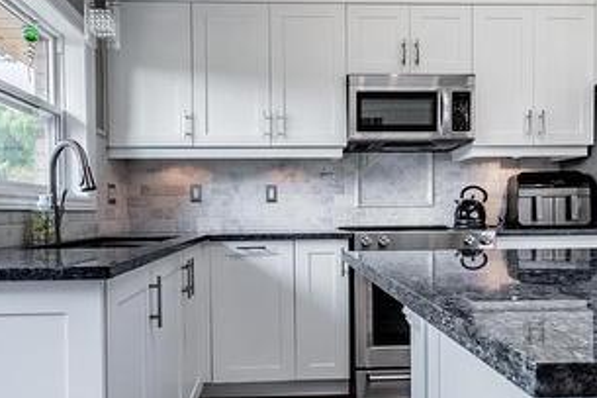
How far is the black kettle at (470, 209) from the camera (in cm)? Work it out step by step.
Endpoints: (470, 184), (470, 229)
True size ≈ 26.9 cm
Apparent size = 229 - 184 = 45 px
Focal length ≈ 610 px
Distance = focal length * true size / apparent size = 610 * 26.9 / 45 = 364.6 cm
